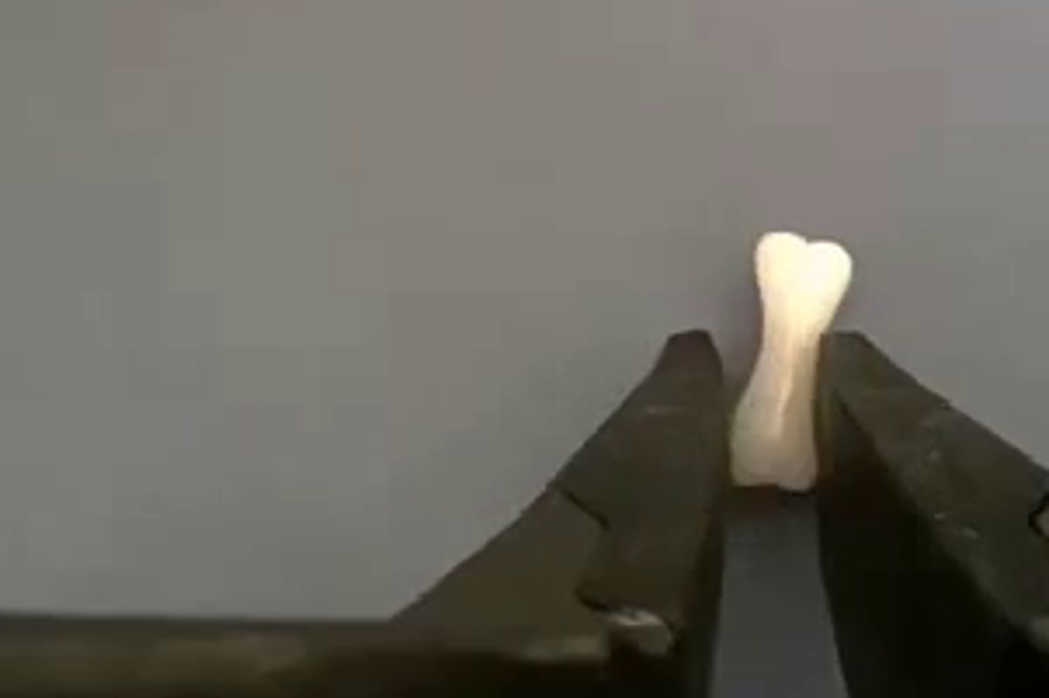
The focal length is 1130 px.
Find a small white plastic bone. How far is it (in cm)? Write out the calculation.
Position in the image: (793, 352)
Endpoints: (772, 486), (807, 242)
Size in pixels = √((807 - 772)² + (486 - 242)²) = 246 px
Actual size ≈ 2.3 cm
Depth = focal length × actual size / size in pixels = 1130 × 2.3 / 246 = 10.6 cm
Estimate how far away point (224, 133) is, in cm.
11.8
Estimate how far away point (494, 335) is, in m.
0.110
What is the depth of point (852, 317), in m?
0.109
